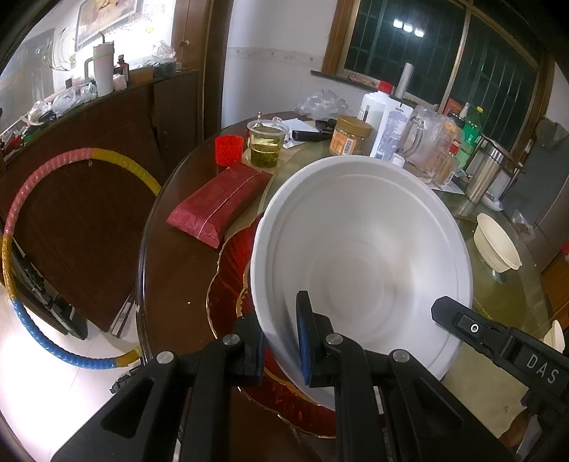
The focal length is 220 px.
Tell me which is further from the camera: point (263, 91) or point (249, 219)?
point (263, 91)

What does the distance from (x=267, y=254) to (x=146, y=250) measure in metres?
0.220

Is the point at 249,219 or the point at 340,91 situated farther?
the point at 340,91

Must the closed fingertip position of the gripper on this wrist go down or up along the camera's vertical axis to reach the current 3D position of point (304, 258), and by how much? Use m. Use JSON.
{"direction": "up", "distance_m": 0.023}

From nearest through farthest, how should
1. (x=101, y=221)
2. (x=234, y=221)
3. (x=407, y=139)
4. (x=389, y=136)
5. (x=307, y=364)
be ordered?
(x=307, y=364)
(x=234, y=221)
(x=389, y=136)
(x=407, y=139)
(x=101, y=221)

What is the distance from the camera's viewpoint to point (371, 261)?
161 mm

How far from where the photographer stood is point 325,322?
0.093 m

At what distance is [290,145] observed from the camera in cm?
46.7

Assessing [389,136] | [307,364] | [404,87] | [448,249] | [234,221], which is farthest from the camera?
[404,87]

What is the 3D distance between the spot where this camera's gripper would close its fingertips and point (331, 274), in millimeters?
44

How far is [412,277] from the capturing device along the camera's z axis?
0.152 metres

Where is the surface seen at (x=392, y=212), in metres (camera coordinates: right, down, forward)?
(0.084, -0.022, 0.151)

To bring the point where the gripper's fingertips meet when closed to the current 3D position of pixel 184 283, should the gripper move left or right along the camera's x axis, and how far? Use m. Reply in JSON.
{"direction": "left", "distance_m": 0.109}

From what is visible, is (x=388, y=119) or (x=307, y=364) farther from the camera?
(x=388, y=119)

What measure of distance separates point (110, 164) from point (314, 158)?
31.31 inches

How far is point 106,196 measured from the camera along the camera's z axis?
674mm

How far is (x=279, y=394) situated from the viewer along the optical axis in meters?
0.106

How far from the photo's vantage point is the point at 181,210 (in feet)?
0.884

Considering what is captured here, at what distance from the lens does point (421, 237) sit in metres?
0.146

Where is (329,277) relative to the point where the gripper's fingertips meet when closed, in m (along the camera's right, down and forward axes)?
(0.034, -0.008, 0.022)

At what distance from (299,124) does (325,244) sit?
0.538 meters

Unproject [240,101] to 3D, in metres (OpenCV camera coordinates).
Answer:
(-0.345, -1.152, 1.530)

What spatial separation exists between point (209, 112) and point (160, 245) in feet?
5.122

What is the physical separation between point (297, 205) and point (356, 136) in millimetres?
326

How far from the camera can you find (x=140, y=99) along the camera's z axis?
28.03 inches

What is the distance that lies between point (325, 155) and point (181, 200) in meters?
0.320

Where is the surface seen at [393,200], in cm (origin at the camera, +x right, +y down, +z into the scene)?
(8.2, -3.0, 14.6)
